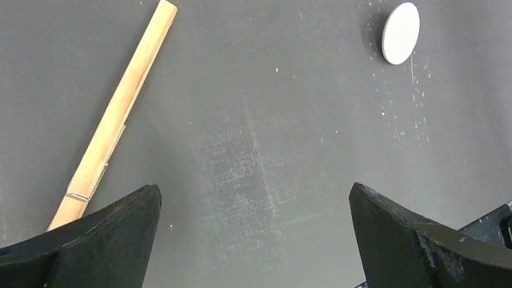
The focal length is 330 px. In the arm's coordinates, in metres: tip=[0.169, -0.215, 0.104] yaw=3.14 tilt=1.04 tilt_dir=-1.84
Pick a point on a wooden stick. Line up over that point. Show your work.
Wooden stick: at (93, 163)
Going straight down, the gripper lands at: (201, 190)
Error right in the picture: about -0.069 m
Error up in the picture: about 0.017 m
Picture right, in the arm's axes = (cos(yaw), sin(yaw)) = (cos(3.14), sin(3.14)) = (-1.000, 0.002)
Picture up, in the arm's axes = (-sin(yaw), cos(yaw)) = (-0.002, -1.000)
Move = error right * picture right + error up * picture up = -0.069 * (-1.000, 0.002) + 0.017 * (-0.002, -1.000) = (0.069, -0.017) m
Target = tip + move = (0.169, -0.215) + (0.069, -0.017) = (0.238, -0.232) m
Length of the move = sqrt(0.069^2 + (-0.017)^2) = 0.071 m
Lined up to begin with (within 0.02 m)? 0.071 >= 0.02, so no
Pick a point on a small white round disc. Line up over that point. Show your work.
Small white round disc: at (402, 27)
Going straight down, the gripper lands at: (201, 190)
Error right in the picture: about 0.175 m
Error up in the picture: about 0.143 m
Picture right, in the arm's axes = (cos(yaw), sin(yaw)) = (cos(3.14), sin(3.14)) = (-1.000, 0.002)
Picture up, in the arm's axes = (-sin(yaw), cos(yaw)) = (-0.002, -1.000)
Move = error right * picture right + error up * picture up = 0.175 * (-1.000, 0.002) + 0.143 * (-0.002, -1.000) = (-0.175, -0.143) m
Target = tip + move = (0.169, -0.215) + (-0.175, -0.143) = (-0.006, -0.358) m
Length of the move = sqrt((-0.175)^2 + (-0.143)^2) = 0.226 m
Lined up to begin with (within 0.02 m)? 0.226 >= 0.02, so no
